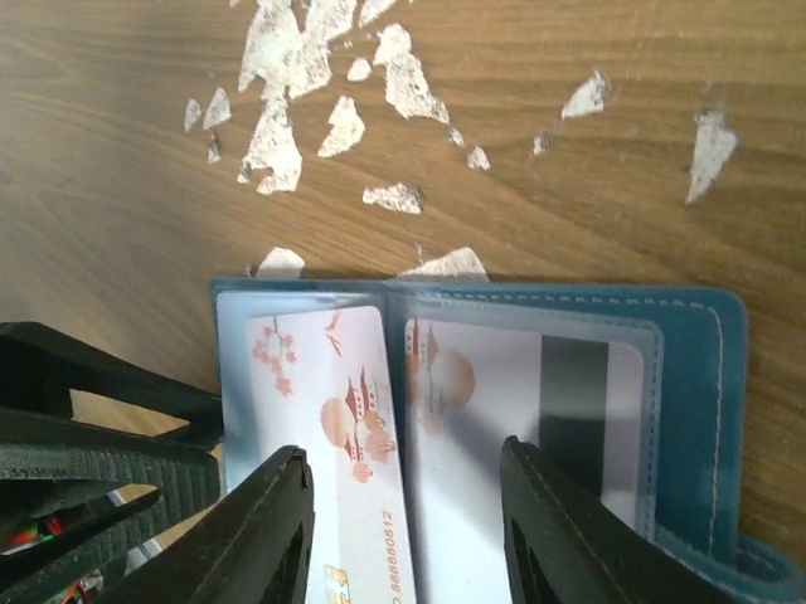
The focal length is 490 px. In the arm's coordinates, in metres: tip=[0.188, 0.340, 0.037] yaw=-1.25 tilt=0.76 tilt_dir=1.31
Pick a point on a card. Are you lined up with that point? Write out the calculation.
Card: pixel (320, 370)
Spot straight below the gripper: (467, 441)
Offset right in the picture ≈ -0.042 m
Offset up in the picture ≈ 0.012 m
Picture right, in the arm's axes = (cos(yaw), sin(yaw)) = (cos(-1.25), sin(-1.25)) = (0.315, -0.949)
Picture up, in the arm's axes = (-sin(yaw), cos(yaw)) = (0.949, 0.315)
Move = offset right * picture right + offset up * picture up = -0.042 * (0.315, -0.949) + 0.012 * (0.949, 0.315) = (-0.002, 0.044) m
Target = tip + move = (0.188, 0.340) + (-0.002, 0.044) = (0.186, 0.384) m
Length of the move = sqrt((-0.002)^2 + 0.044^2) = 0.044 m
Lined up (within 0.02 m)? 0.044 >= 0.02, so no
